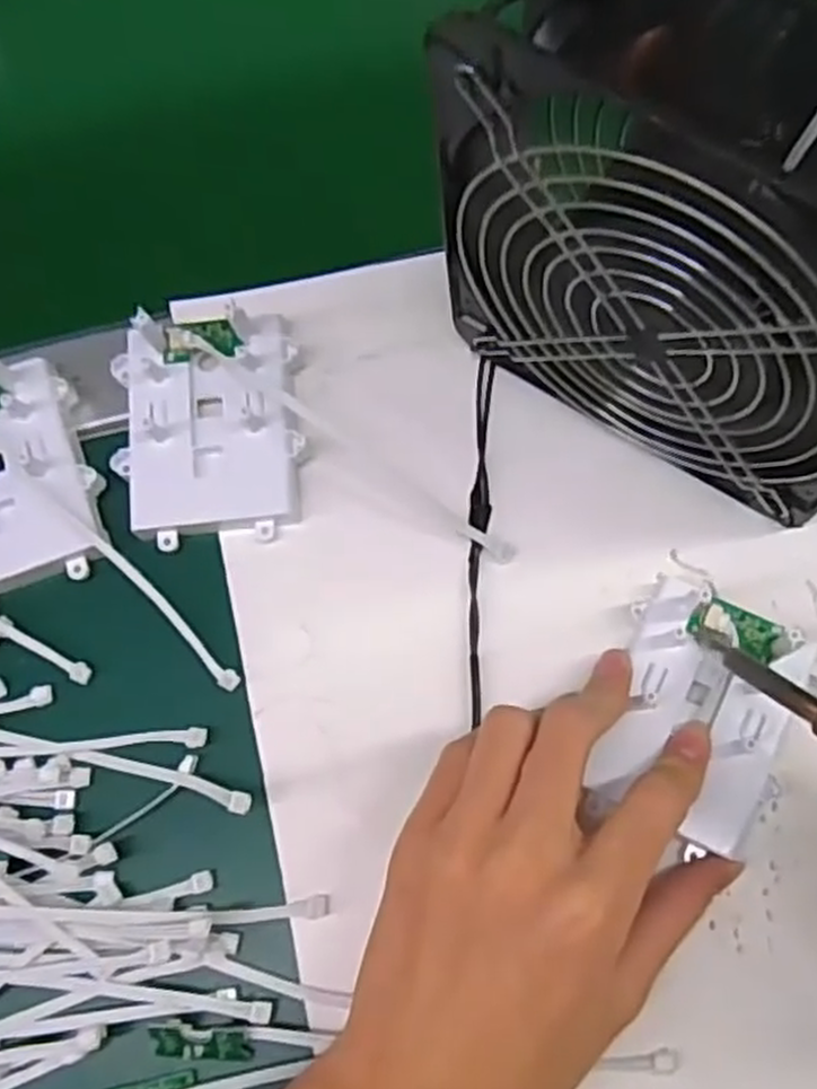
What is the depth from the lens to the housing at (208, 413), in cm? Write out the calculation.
Edges: (214, 303), (214, 531)
Physical span across the view: about 8.4 cm
Span in the image = 531 - 303 = 228 px
Focal length: about 880 px
Depth = focal length * physical span / span in the image = 880 * 8.4 / 228 = 32.4 cm
